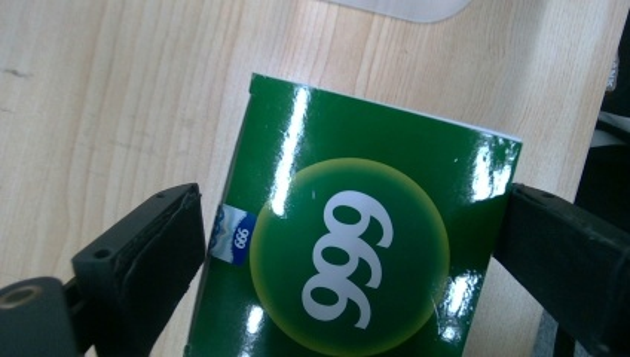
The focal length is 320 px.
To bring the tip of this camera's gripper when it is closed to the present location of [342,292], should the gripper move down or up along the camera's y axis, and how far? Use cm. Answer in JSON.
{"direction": "down", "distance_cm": 2.3}

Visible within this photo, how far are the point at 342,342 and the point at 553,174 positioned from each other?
0.452ft

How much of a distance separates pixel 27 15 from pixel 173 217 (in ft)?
0.606

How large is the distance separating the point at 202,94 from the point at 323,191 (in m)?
0.118

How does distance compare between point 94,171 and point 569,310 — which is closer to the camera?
point 569,310

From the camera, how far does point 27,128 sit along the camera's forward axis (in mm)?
175

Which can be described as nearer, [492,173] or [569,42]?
[492,173]

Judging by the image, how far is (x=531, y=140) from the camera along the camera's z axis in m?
0.157

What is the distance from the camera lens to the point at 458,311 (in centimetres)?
8.6

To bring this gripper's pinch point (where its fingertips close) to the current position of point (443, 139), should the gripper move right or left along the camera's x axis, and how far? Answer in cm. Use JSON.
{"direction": "right", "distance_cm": 2.1}

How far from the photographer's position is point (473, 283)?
0.274ft

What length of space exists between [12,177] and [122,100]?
7.6 centimetres

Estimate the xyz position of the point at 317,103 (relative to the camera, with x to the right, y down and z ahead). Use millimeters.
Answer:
(0, -18, 77)

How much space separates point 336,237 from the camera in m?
0.080

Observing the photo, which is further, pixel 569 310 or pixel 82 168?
pixel 82 168

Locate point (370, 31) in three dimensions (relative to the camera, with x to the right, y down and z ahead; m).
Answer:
(0.028, -0.073, 0.161)

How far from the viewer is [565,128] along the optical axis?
156mm

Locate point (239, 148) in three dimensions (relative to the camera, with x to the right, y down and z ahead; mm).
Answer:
(-18, -7, 78)

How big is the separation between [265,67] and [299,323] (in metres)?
0.127

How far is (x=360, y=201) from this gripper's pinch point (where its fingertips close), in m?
0.028

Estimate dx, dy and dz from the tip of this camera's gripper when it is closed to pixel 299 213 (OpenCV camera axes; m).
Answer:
(-0.013, 0.001, -0.036)

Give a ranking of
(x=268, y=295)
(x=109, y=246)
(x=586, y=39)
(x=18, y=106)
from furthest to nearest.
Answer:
(x=18, y=106) → (x=586, y=39) → (x=268, y=295) → (x=109, y=246)

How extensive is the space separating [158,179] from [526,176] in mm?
187

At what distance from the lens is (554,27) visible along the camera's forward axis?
155 millimetres

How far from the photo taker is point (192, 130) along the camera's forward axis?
0.552ft

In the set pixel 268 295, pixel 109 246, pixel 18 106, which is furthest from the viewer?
pixel 18 106

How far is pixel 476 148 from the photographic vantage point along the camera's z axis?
0.248ft
